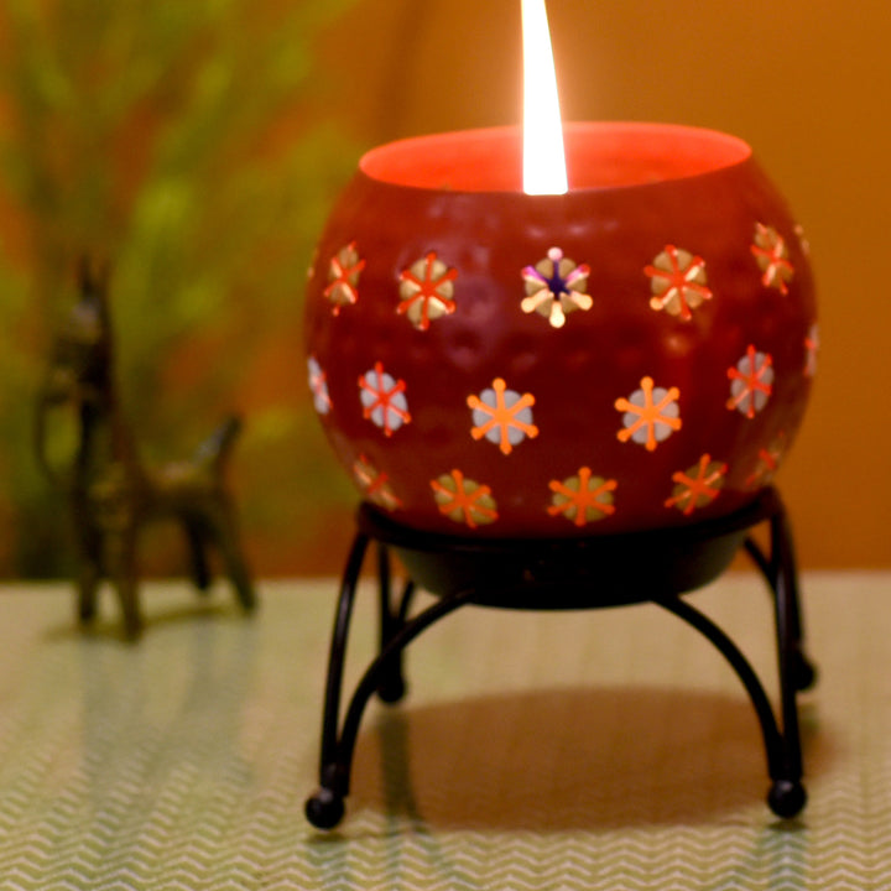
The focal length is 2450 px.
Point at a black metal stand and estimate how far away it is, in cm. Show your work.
Pixel: (566, 589)
Opposite edges: (335, 630), (796, 600)
Size in pixels = sqrt((796 - 335)^2 + (630 - 600)^2) = 462 px
Physical size ≈ 8.5 cm
Distance from the camera = focal length * physical size / size in pixels = 2450 * 8.5 / 462 = 45.1 cm
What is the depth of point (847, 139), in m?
0.673
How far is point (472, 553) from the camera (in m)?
0.442
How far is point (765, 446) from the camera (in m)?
0.445
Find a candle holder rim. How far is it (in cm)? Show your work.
Pixel: (573, 131)
Opposite edges: (358, 165), (751, 150)
Size in pixels = sqrt((751 - 358)^2 + (165 - 150)^2) = 393 px
Physical size ≈ 7.6 cm
Distance from the camera = focal length * physical size / size in pixels = 2450 * 7.6 / 393 = 47.4 cm
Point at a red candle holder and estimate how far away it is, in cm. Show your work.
Pixel: (563, 386)
Opposite edges: (335, 822), (578, 124)
Size in pixels = sqrt((578 - 335)^2 + (822 - 124)^2) = 739 px
Physical size ≈ 13.1 cm
Distance from the camera = focal length * physical size / size in pixels = 2450 * 13.1 / 739 = 43.4 cm
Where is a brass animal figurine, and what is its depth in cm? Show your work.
Pixel: (121, 469)
Opposite edges: (81, 265), (244, 606)
Size in pixels = sqrt((244 - 81)^2 + (606 - 265)^2) = 378 px
Physical size ≈ 9.0 cm
Distance from the camera = focal length * physical size / size in pixels = 2450 * 9.0 / 378 = 58.3 cm
